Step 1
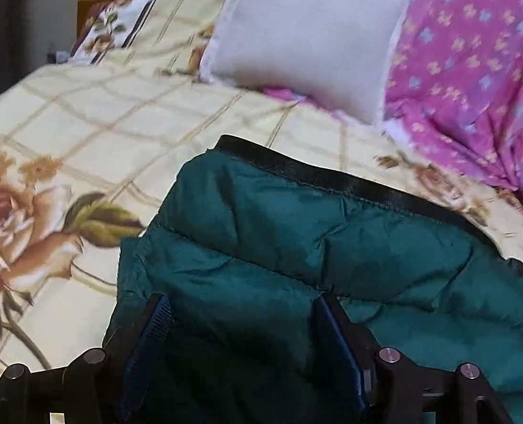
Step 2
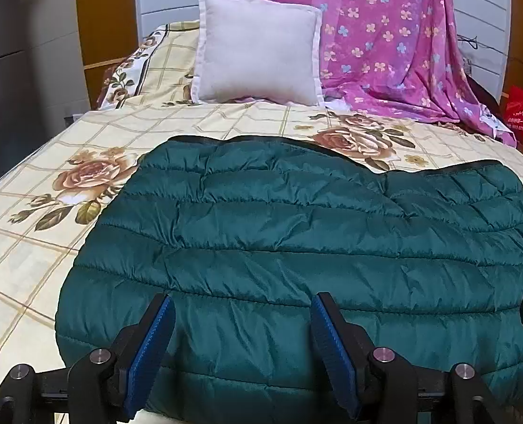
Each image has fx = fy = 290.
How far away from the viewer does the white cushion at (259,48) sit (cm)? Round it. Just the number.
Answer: 78
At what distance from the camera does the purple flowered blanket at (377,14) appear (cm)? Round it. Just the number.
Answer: 84
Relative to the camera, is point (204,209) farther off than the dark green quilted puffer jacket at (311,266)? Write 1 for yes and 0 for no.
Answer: 1
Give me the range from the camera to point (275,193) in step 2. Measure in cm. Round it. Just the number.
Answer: 22
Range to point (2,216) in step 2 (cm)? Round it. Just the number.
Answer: 35
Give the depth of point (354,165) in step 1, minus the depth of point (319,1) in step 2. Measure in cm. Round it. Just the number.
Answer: -44
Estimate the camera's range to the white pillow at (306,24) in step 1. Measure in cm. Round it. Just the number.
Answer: 48
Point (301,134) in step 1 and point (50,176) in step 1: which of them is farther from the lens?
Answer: point (301,134) in step 1
